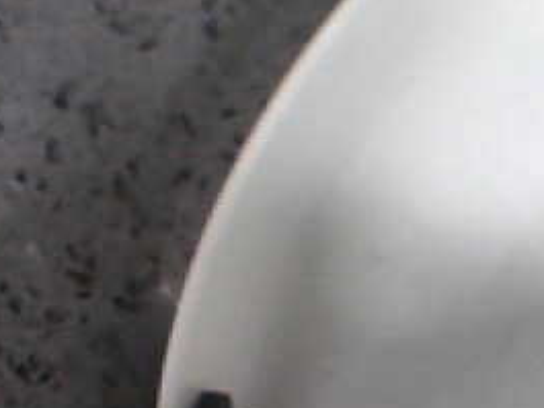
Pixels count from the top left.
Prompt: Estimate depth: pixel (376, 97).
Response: roughly 12.0 centimeters

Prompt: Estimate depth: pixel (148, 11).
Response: roughly 11.5 centimeters

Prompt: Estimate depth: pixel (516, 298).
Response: roughly 12.8 centimeters

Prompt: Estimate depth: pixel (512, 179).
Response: roughly 12.5 centimeters

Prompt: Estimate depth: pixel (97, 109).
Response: roughly 11.6 centimeters

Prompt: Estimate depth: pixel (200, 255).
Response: roughly 12.0 centimeters

